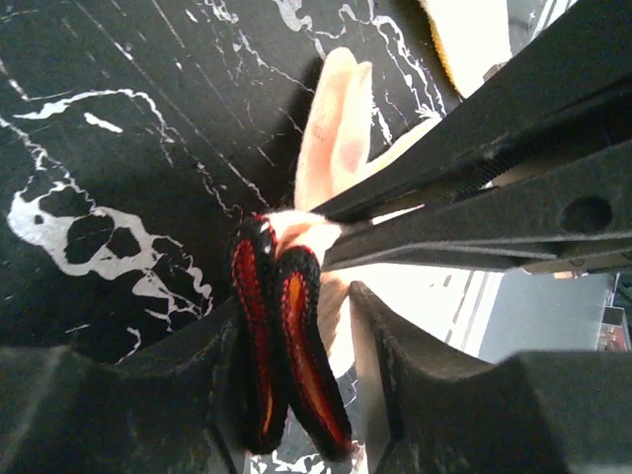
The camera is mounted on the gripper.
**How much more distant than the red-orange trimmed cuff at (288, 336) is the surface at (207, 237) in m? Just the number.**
0.051

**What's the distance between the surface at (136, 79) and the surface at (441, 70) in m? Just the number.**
0.206

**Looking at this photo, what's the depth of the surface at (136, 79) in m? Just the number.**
0.125

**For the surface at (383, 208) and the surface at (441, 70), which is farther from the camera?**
surface at (441, 70)

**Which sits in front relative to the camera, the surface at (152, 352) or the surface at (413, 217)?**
surface at (152, 352)

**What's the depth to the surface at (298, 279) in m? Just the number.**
0.093

